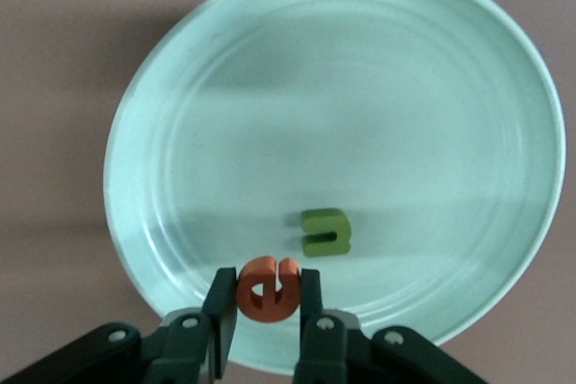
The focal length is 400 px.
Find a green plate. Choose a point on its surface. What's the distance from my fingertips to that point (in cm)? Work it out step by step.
Where the fingertips would meet: pixel (270, 293), depth ≈ 16.4 cm
Green plate: pixel (377, 83), depth ≈ 17.9 cm
Ahead = object depth − fingertip depth = 17.9 − 16.4 = 1.5 cm
Right of the fingertips ≈ 4.7 cm
Down from the fingertips ≈ -8.8 cm
Straight-line distance = √(ahead² + right² + down²) = √(1.5² + 4.7² + (-8.8)²) = 10.1 cm
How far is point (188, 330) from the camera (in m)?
0.114
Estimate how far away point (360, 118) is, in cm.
18.4
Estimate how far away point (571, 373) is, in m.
0.257
